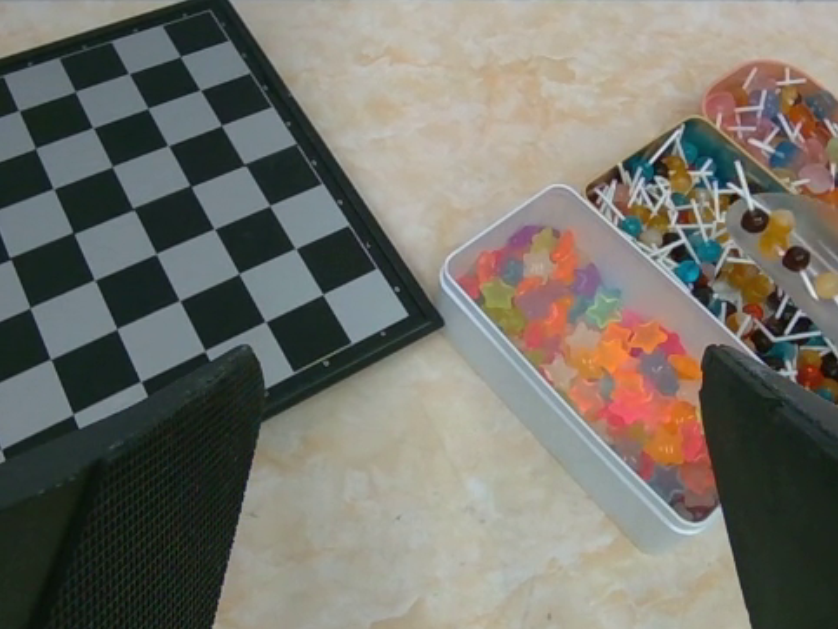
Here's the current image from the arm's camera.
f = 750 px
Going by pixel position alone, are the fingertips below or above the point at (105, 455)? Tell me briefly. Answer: The fingertips appear above the point at (105, 455) in the frame.
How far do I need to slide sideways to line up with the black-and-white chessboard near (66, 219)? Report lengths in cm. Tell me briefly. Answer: Just about 24.5 cm to the left.
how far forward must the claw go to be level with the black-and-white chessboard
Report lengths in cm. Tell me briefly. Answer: Approx. 22.4 cm.
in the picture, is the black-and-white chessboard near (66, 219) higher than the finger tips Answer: Yes.
